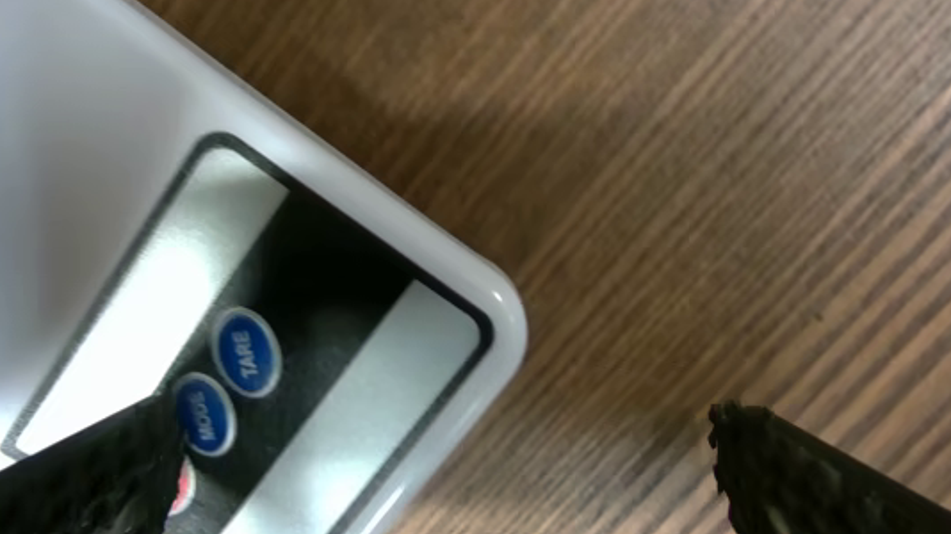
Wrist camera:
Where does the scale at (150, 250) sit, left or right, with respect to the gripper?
Left.

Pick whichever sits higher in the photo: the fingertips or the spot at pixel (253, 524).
The fingertips.

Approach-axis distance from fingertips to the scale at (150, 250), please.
0.4 in.

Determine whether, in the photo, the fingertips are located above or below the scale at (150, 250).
Below.

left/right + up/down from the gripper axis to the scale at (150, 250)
Left: 1.9 in, up: 1.1 in.

